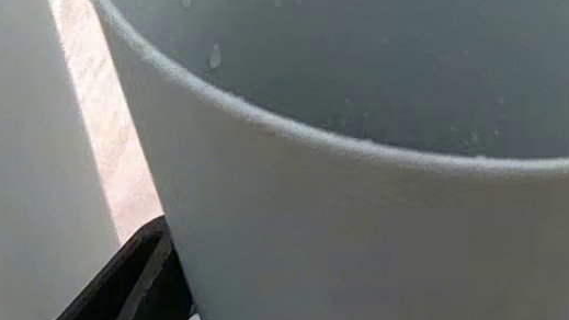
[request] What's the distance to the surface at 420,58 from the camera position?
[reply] Maybe 12.4 cm.
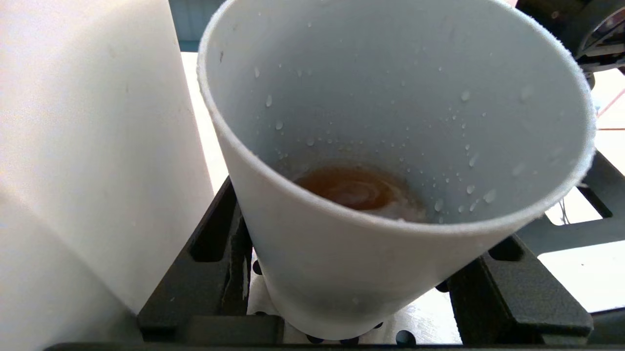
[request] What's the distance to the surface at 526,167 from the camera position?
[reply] Maybe 7.4 cm.
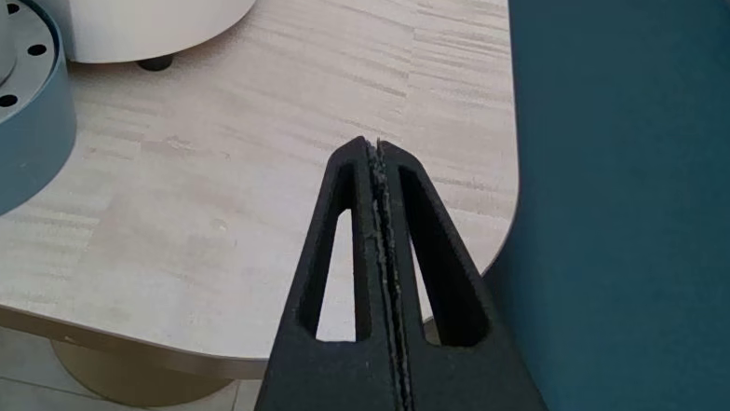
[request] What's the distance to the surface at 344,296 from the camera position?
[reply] Maybe 26.4 cm.
